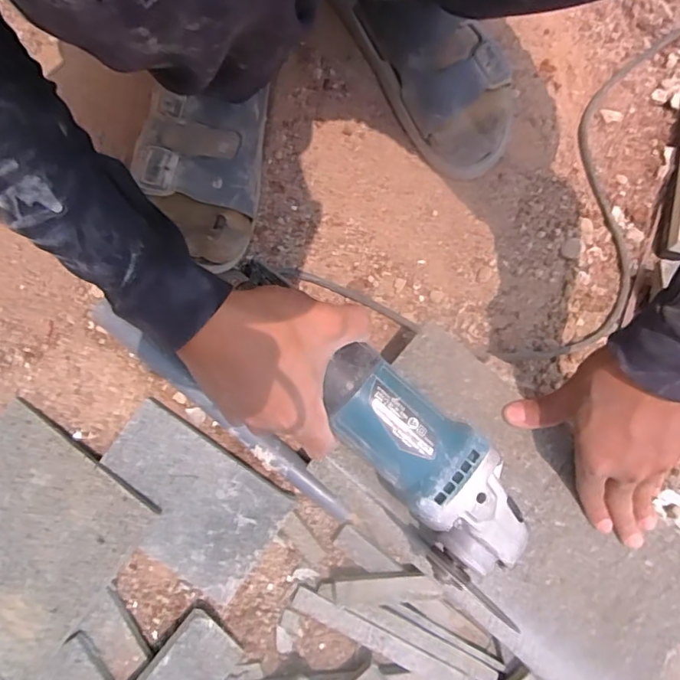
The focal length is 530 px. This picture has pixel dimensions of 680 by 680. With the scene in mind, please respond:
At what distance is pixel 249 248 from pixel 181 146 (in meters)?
0.100

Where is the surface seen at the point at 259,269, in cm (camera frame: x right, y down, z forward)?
(-5.0, -4.4, 32.5)

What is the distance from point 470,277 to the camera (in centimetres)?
49.5

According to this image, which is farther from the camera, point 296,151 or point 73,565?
point 296,151

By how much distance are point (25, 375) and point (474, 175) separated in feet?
1.437

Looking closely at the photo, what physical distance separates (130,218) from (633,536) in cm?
40.9

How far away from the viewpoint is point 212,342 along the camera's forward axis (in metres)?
0.271

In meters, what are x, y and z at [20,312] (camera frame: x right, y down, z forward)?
(-0.274, -0.024, 0.452)

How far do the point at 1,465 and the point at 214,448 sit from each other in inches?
6.66

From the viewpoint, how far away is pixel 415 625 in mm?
428

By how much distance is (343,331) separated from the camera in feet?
0.993

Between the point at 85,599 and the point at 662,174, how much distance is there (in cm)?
64.1

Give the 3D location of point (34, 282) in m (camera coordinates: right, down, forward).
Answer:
(-0.267, -0.050, 0.463)

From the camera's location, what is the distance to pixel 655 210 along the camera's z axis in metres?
0.523

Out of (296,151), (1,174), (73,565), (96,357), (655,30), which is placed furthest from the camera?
(655,30)

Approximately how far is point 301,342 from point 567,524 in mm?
266

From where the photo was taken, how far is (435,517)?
31.4cm

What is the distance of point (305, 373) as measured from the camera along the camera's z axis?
0.953ft

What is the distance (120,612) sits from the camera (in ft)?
1.370

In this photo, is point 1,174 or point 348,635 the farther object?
point 348,635

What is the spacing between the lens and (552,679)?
0.386 meters

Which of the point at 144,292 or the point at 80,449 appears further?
the point at 80,449

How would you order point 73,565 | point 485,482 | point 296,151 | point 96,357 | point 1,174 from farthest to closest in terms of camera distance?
point 296,151, point 96,357, point 73,565, point 485,482, point 1,174
